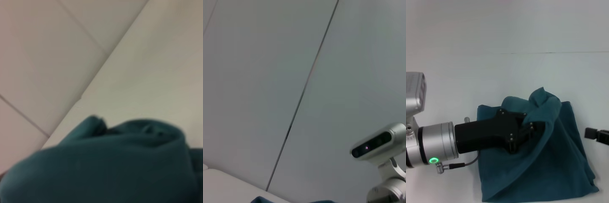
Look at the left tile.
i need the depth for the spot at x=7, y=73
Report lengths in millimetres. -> 875 millimetres
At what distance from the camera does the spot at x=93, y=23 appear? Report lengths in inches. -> 42.0 inches
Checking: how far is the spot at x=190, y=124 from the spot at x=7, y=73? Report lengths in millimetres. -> 625 millimetres
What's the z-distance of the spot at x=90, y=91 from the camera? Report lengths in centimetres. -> 92.6 centimetres
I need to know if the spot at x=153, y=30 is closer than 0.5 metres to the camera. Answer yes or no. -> no
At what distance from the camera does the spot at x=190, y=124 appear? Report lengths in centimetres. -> 42.6 centimetres
